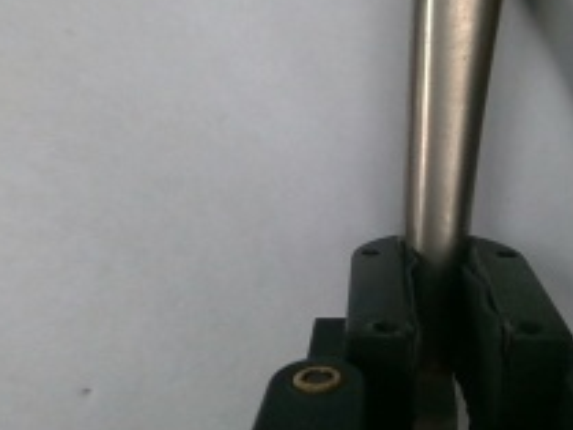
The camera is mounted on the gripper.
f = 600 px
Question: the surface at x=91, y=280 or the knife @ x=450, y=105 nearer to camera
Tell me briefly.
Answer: The knife @ x=450, y=105.

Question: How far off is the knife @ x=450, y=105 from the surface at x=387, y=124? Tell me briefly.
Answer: roughly 27 millimeters

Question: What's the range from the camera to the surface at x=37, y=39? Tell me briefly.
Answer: The camera is 116 millimeters from the surface at x=37, y=39.

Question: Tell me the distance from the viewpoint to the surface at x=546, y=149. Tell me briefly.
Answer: Its depth is about 104 millimeters.

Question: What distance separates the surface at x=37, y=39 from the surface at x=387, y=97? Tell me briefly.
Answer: Roughly 64 millimeters in a straight line.

